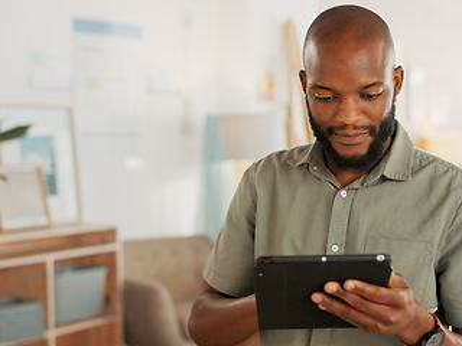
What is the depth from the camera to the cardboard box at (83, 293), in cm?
410.5
